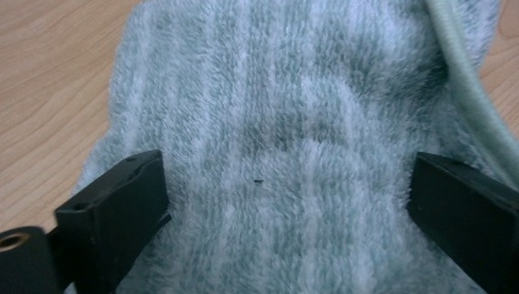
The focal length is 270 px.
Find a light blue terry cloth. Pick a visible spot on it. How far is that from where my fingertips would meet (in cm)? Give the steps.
Where the fingertips would meet: pixel (282, 165), depth: about 11.4 cm
Light blue terry cloth: pixel (287, 93), depth: about 9.0 cm
Ahead = object depth - fingertip depth = 9.0 - 11.4 = -2.4 cm
Right of the fingertips: about 0.0 cm
Down from the fingertips: about -2.6 cm
Distance = sqrt(ahead^2 + right^2 + down^2) = sqrt((-2.4)^2 + 0.0^2 + (-2.6)^2) = 3.5 cm
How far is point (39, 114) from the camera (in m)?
0.128
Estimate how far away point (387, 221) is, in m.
0.082
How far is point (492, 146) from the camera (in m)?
0.081
